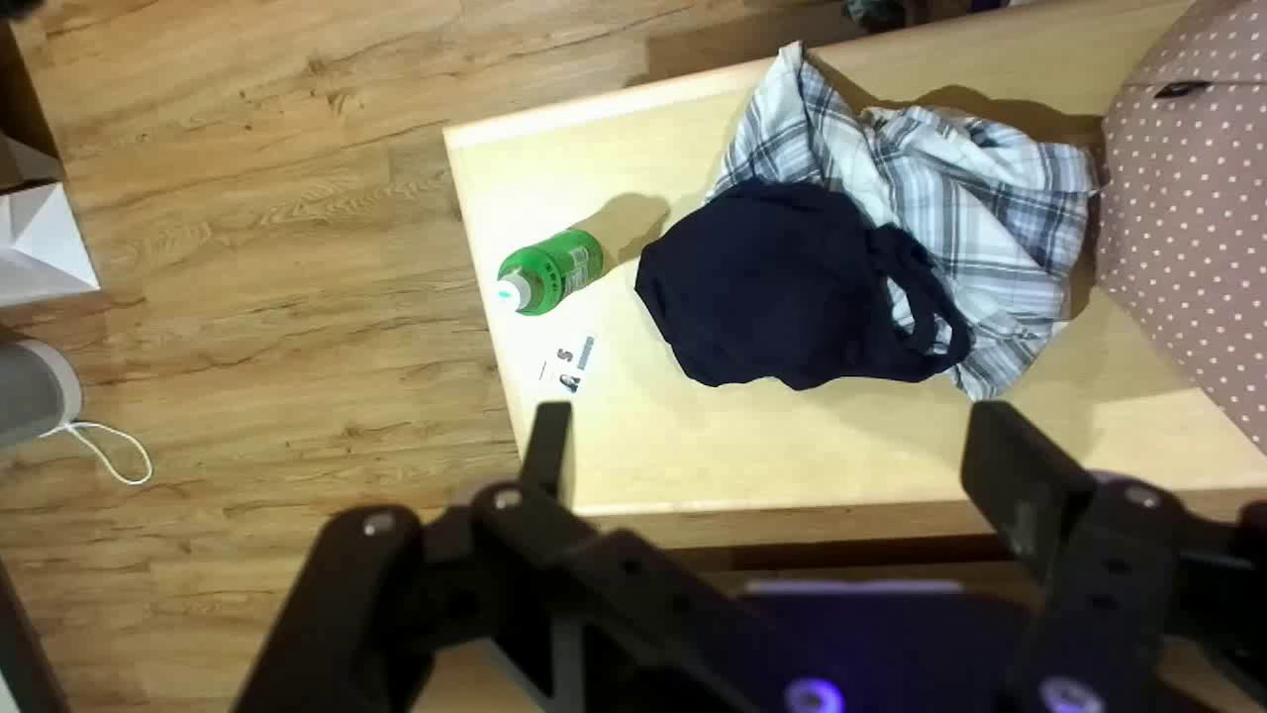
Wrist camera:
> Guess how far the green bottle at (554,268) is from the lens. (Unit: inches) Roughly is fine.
It's about 27 in away.
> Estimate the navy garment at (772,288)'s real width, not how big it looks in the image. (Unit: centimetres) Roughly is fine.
It's about 21 cm across.
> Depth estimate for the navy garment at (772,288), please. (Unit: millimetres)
Estimated at 731 mm.
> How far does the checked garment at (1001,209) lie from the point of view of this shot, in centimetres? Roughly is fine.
Around 64 cm.
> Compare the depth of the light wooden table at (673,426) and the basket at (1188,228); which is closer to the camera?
I'd say the basket.
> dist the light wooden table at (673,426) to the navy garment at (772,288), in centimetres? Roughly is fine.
23 cm or so.
